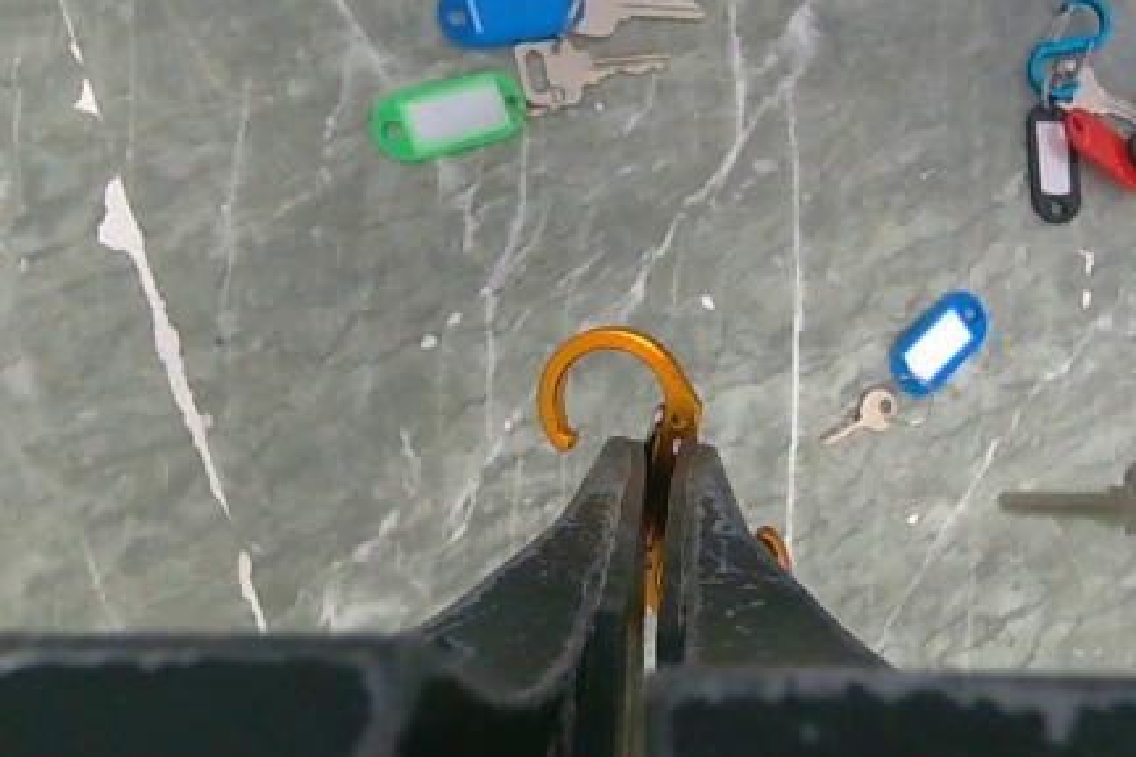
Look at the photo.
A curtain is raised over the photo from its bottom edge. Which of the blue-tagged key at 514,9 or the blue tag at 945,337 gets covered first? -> The blue tag
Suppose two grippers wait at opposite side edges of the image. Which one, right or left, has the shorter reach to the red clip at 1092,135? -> Right
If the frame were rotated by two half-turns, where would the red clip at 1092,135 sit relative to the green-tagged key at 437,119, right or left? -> Right
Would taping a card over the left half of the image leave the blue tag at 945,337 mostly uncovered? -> Yes
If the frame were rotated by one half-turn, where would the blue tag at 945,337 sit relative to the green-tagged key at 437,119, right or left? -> Left
